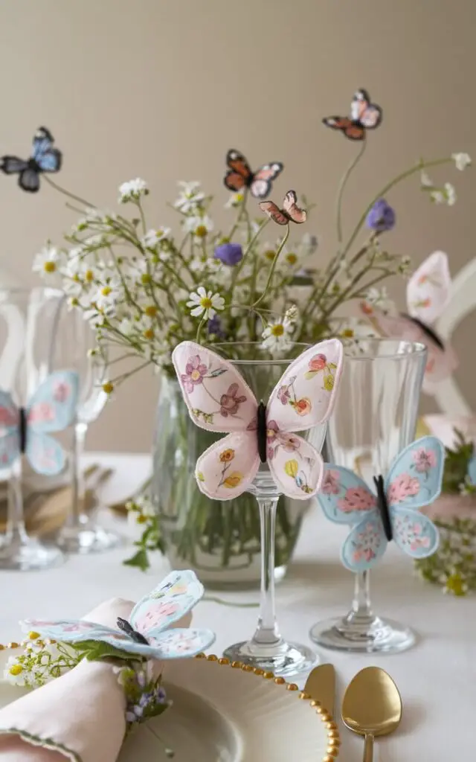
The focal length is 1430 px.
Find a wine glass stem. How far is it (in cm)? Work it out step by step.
Pixel: (266, 575)
Edges: (266, 644), (268, 499)
Apparent span = √((268 - 266)² + (644 - 499)²) = 145 px
True span ≈ 8.7 cm
Distance from the camera = focal length · true span / apparent span = 1430 · 8.7 / 145 = 85.8 cm
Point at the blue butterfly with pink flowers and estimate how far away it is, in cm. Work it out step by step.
Pixel: (386, 505)
Edges: (341, 552), (444, 459)
Apparent span = √((444 - 341)² + (552 - 459)²) = 139 px
True span ≈ 8.6 cm
Distance from the camera = focal length · true span / apparent span = 1430 · 8.6 / 139 = 88.5 cm
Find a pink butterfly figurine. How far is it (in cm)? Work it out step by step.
Pixel: (259, 420)
Edges: (190, 417), (326, 420)
Apparent span = √((326 - 190)² + (420 - 417)²) = 136 px
True span ≈ 7.5 cm
Distance from the camera = focal length · true span / apparent span = 1430 · 7.5 / 136 = 78.9 cm
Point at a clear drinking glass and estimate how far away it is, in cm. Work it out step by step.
Pixel: (268, 498)
Edges: (256, 342), (275, 673)
Apparent span = √((275 - 256)² + (673 - 342)²) = 332 px
True span ≈ 19.9 cm
Distance from the camera = focal length · true span / apparent span = 1430 · 19.9 / 332 = 85.7 cm
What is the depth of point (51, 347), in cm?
109.6
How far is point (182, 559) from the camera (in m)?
1.02
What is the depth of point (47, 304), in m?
1.08
